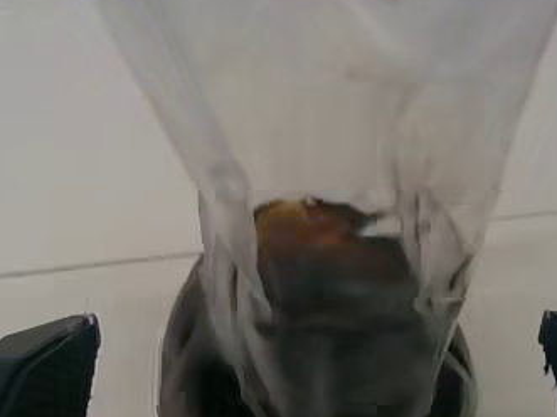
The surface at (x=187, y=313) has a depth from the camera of 4.0 inches.
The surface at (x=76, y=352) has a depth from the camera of 3.5 inches.
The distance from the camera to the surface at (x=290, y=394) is 3.3 inches.
